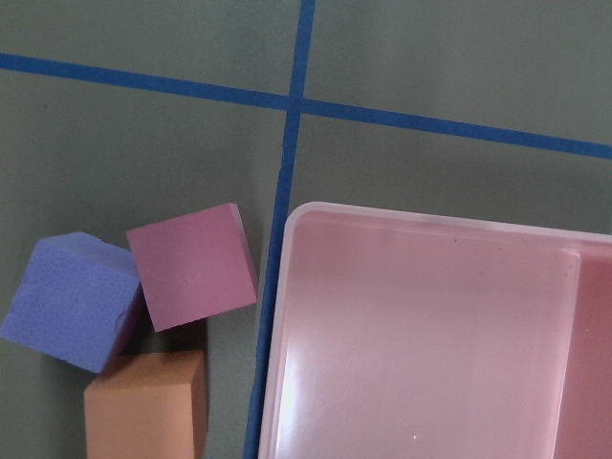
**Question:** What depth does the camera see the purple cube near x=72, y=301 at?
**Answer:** approx. 9.7 inches

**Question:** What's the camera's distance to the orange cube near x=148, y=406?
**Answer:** approx. 9.9 inches

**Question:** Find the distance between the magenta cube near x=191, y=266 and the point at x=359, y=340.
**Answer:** approx. 5.5 inches

